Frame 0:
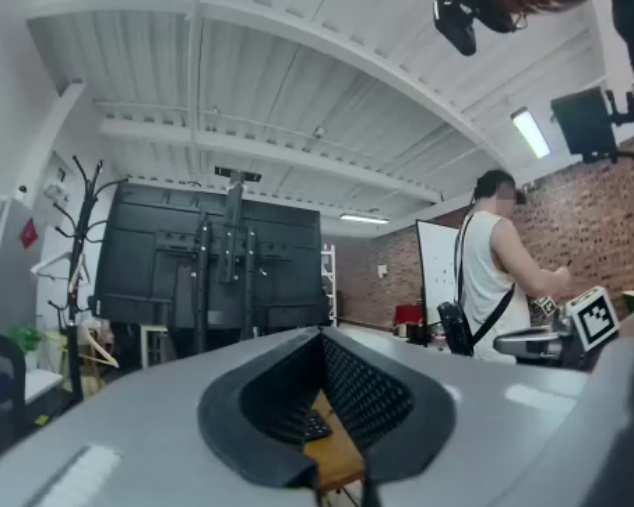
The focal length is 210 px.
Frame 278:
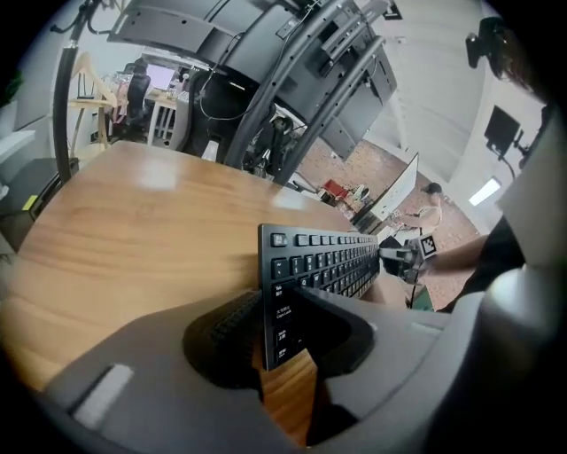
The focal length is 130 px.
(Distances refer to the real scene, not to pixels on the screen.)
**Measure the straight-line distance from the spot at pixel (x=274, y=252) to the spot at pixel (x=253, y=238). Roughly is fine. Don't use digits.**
Twelve centimetres

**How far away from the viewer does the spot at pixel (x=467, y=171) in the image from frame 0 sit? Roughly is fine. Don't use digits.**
Two hundred ninety-one centimetres

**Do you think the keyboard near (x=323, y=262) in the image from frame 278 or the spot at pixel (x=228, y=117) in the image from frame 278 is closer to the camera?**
The keyboard near (x=323, y=262) in the image from frame 278

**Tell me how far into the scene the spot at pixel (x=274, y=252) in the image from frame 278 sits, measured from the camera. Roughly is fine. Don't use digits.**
Ten centimetres

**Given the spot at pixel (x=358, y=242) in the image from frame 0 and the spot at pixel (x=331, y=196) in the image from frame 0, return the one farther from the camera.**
The spot at pixel (x=358, y=242) in the image from frame 0

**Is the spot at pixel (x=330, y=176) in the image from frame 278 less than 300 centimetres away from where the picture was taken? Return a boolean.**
False

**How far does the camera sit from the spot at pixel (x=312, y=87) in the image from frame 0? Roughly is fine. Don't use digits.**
One hundred sixty centimetres

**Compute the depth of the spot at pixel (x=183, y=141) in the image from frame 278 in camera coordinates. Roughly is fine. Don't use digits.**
Sixty-eight centimetres

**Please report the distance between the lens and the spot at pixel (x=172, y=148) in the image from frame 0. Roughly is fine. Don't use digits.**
Two hundred eighteen centimetres

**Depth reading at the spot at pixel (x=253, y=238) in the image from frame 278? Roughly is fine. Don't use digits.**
Twenty-two centimetres

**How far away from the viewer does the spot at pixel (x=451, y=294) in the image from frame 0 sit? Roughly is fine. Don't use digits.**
One hundred sixty-seven centimetres

